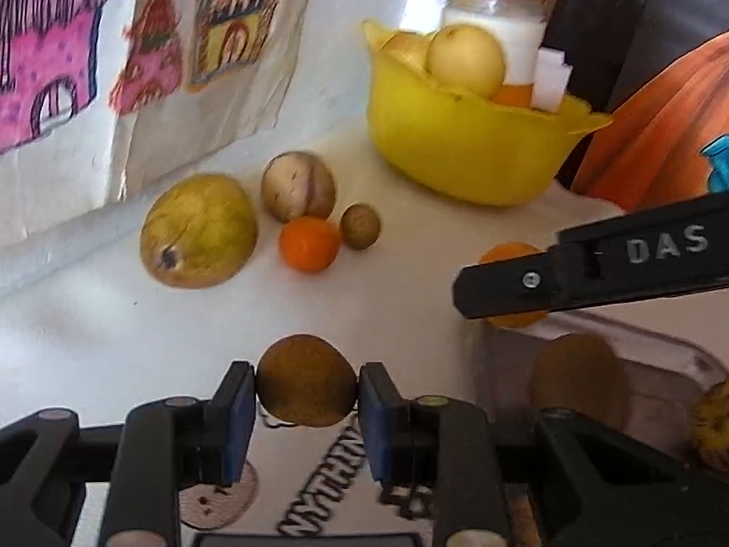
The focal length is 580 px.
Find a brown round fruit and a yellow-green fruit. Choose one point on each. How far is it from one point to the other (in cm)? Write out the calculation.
Brown round fruit: at (580, 373), depth ≈ 24.1 cm
Yellow-green fruit: at (198, 235), depth ≈ 26.3 cm
Offset in the image plane ≈ 18.7 cm
Depth offset = 26.3 − 24.1 = 2.2 cm
Distance = √(offset in the image plane² + depth offset²) = √(18.7² + 2.2²) = 18.8 cm
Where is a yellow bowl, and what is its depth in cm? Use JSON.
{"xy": [458, 144], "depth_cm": 41.1}
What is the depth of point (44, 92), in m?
0.215
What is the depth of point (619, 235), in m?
0.128
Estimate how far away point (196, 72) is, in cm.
29.5
